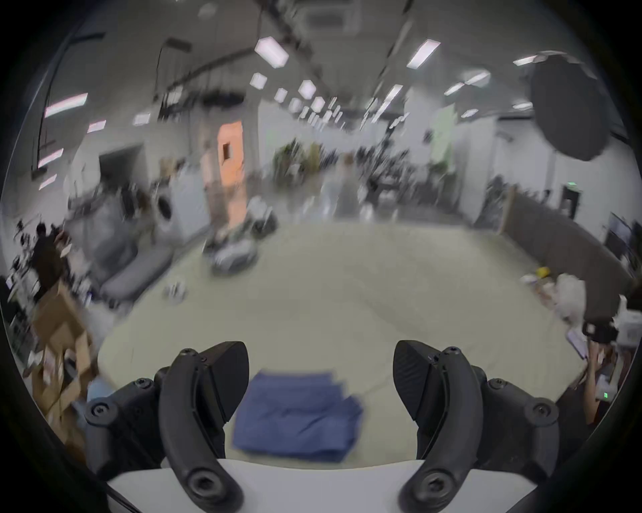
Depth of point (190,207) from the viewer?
205 cm

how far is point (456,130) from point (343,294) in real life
433 cm

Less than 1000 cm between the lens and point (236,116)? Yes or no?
yes

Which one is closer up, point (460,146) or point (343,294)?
point (343,294)

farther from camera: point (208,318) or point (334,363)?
point (208,318)

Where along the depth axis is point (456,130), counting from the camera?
263 cm

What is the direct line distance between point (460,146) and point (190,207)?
471 cm

